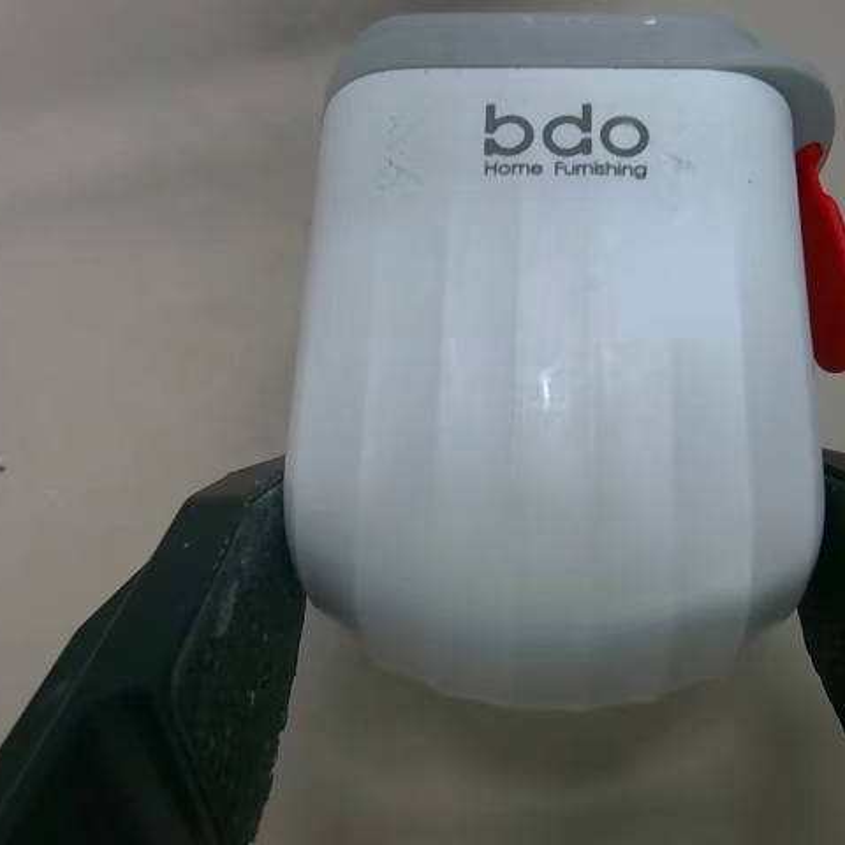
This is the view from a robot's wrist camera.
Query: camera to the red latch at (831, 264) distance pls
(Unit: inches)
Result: 3.6 in
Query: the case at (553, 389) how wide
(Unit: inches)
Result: 2.3 in
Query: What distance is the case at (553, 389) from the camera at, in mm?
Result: 72 mm
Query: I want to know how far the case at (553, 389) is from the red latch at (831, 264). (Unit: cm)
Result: 4.6 cm
